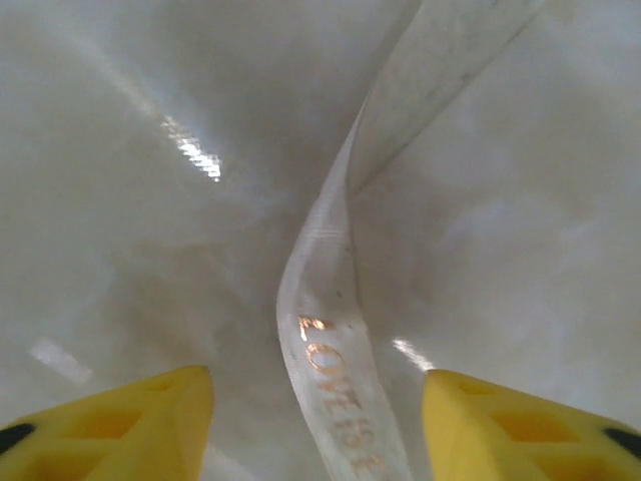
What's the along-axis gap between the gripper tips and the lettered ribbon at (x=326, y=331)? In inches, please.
About 0.6 in.
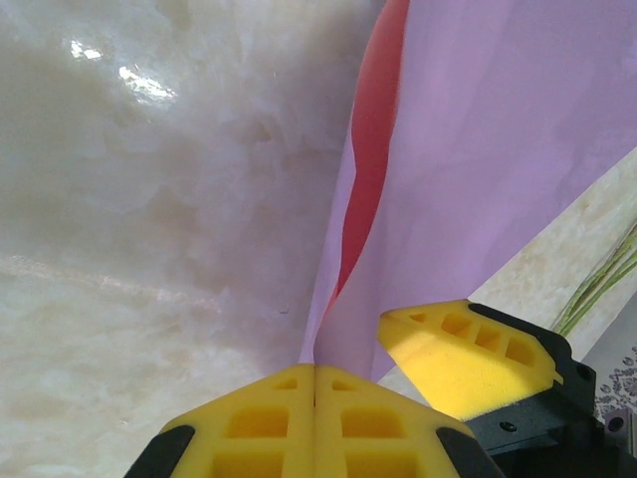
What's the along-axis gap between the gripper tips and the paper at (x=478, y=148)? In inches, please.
About 7.4 in.
